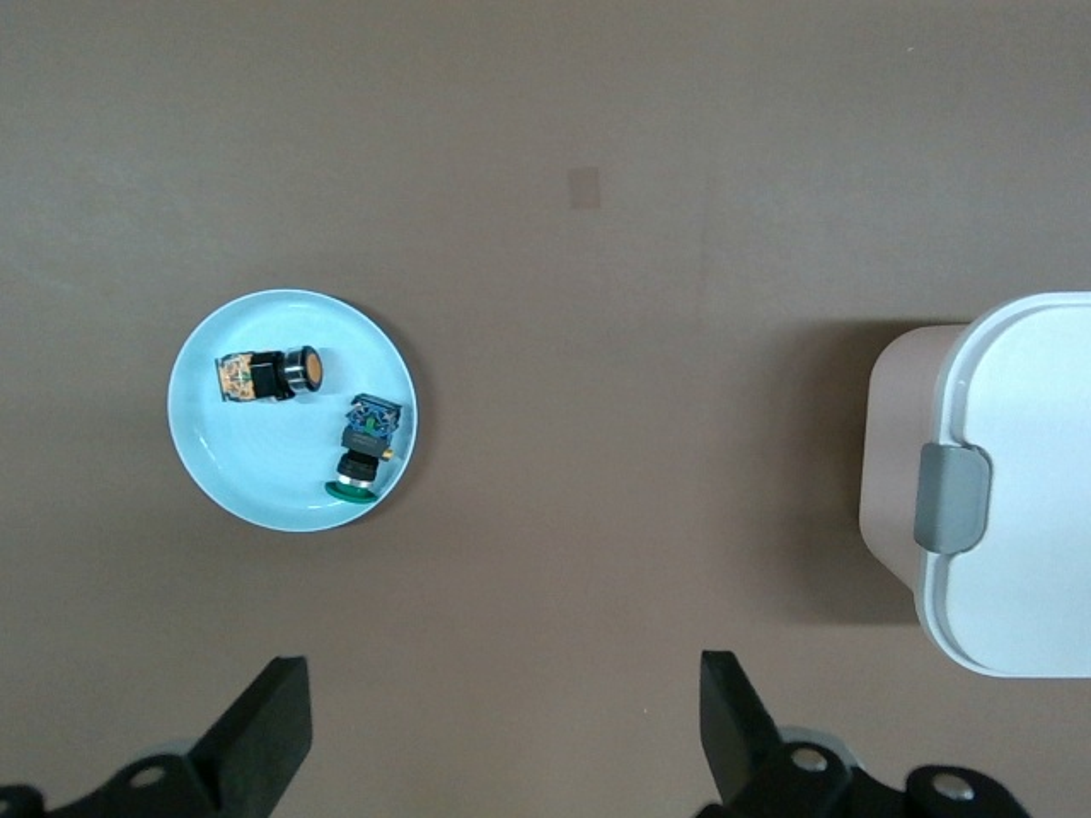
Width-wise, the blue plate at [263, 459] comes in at 18.6 cm.
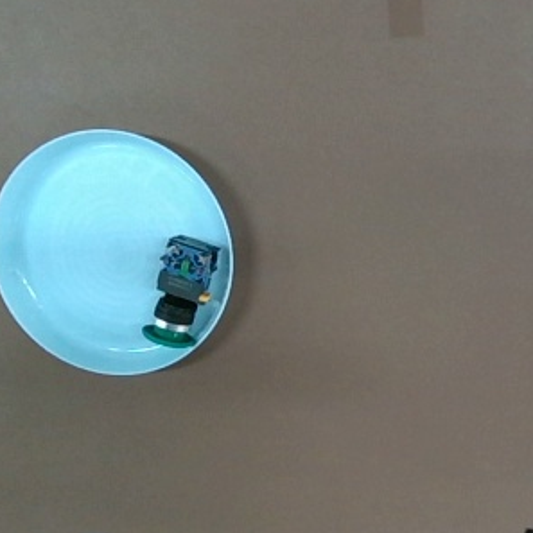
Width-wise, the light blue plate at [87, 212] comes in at 18.6 cm.
